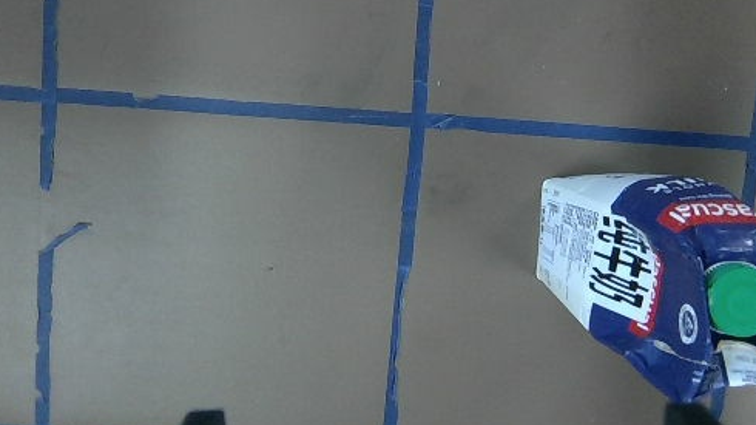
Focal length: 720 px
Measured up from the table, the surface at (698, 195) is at 15 centimetres.
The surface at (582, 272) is 9 centimetres above the table.
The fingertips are 34 centimetres off the table.
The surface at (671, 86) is 0 centimetres above the table.
